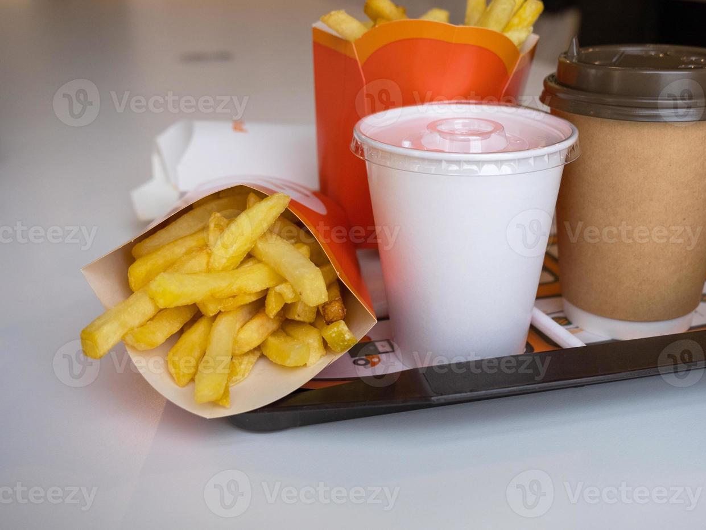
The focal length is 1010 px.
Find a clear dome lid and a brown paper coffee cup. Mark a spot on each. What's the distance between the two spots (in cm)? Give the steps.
Clear dome lid: at (465, 139), depth ≈ 39.2 cm
Brown paper coffee cup: at (644, 180), depth ≈ 41.5 cm
Difference across the image ≈ 7.6 cm
Depth difference = 41.5 - 39.2 = 2.3 cm
Total distance = √(difference across the image² + depth difference²) = √(7.6² + 2.3²) = 7.9 cm
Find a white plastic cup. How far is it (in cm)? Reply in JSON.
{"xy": [462, 222], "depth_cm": 38.0}
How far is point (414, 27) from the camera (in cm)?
43.1
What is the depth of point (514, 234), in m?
0.389
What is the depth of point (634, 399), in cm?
38.7
